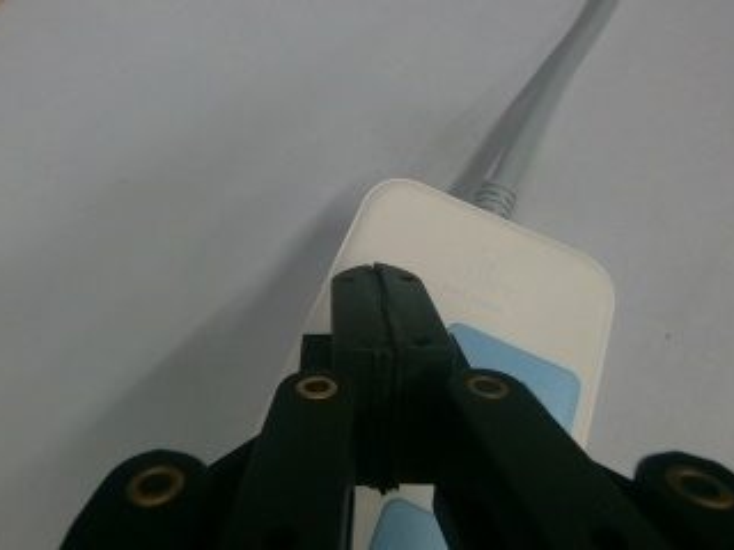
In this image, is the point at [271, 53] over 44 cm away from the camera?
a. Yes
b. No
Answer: b. No
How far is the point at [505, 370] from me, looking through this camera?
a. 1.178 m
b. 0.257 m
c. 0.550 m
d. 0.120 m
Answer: d. 0.120 m
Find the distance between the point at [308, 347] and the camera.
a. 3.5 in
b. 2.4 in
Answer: a. 3.5 in
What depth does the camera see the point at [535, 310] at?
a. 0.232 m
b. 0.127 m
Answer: b. 0.127 m
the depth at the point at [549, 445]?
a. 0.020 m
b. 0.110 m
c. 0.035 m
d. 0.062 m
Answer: d. 0.062 m
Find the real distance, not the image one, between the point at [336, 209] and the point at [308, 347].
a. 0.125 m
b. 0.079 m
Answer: b. 0.079 m
